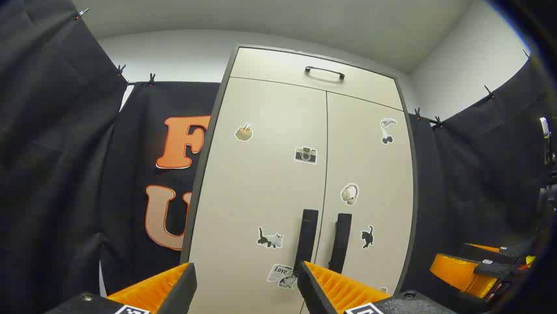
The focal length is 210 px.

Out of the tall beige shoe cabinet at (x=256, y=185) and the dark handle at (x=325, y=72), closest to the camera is the tall beige shoe cabinet.
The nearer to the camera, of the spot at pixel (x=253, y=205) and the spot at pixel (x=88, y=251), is the spot at pixel (x=253, y=205).
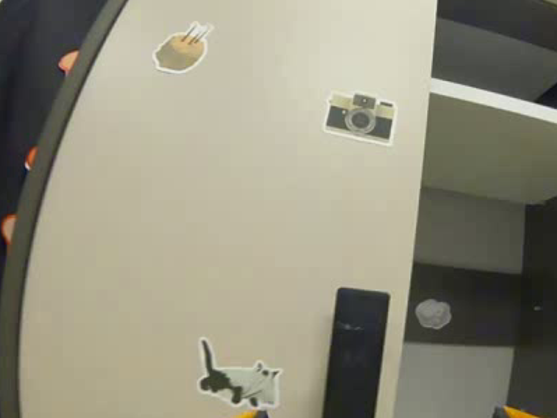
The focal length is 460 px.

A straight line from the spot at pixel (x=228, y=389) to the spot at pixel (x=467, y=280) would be 43.7 cm long.
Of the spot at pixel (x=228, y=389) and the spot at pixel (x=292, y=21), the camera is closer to the spot at pixel (x=228, y=389).
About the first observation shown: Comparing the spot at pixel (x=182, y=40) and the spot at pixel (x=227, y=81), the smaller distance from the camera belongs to the spot at pixel (x=227, y=81).
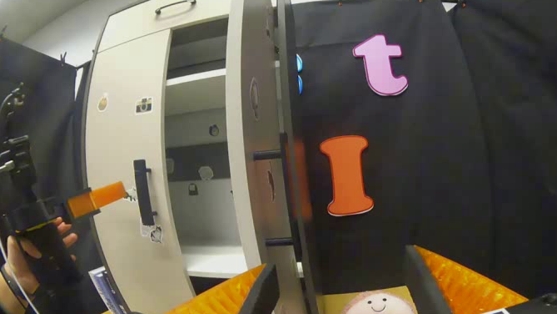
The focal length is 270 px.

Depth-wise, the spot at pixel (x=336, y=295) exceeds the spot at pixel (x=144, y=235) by 22.8 cm.
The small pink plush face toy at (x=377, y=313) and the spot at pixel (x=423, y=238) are 24.7 cm apart.
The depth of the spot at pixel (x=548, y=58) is 27.2 cm.
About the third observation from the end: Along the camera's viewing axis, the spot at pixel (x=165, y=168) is 84.4 cm out.
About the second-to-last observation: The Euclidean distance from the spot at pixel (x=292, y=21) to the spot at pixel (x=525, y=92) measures 44.2 cm.
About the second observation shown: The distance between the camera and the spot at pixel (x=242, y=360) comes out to 26.7 cm.
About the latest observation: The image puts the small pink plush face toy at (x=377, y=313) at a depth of 35.4 cm.
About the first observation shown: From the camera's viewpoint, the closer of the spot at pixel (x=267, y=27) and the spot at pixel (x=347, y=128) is the spot at pixel (x=347, y=128).
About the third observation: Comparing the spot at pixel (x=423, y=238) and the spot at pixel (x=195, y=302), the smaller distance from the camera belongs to the spot at pixel (x=195, y=302).
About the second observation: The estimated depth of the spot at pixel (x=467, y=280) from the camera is 58.3 cm.
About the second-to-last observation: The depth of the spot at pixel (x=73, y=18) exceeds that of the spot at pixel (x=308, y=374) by 60.2 cm.
